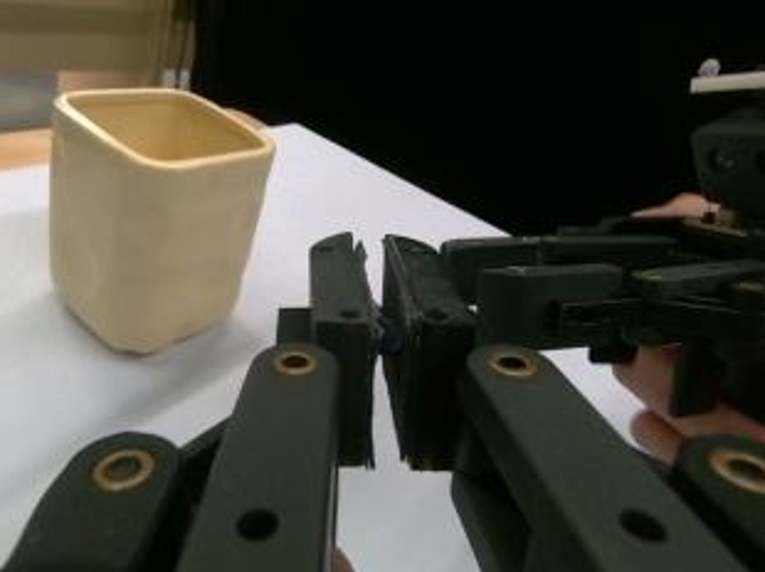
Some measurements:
1. Does the cup stretch wider than 4 centimetres? Yes or no?
yes
2. Estimate the camera's range to the cup. Answer in a sentence.
Along the camera's viewing axis, the cup is 23.2 centimetres out.
